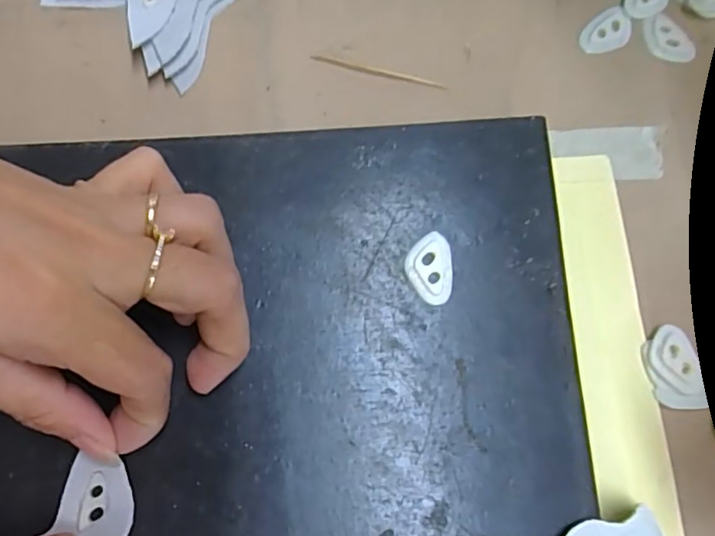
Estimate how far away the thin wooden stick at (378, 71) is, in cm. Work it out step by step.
Edge pixels: (311, 57), (445, 88)
Physical span: about 6.0 cm
Span in the image = sqrt((445 - 311)^2 + (88 - 57)^2) = 138 px
Focal length: about 570 px
Distance from the camera = focal length * physical span / span in the image = 570 * 6.0 / 138 = 24.8 cm
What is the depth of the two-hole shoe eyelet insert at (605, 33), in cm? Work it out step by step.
Edge pixels: (579, 35), (631, 35)
Physical span: about 2.3 cm
Span in the image = 631 - 579 = 52 px
Distance from the camera = focal length * physical span / span in the image = 570 * 2.3 / 52 = 25.2 cm
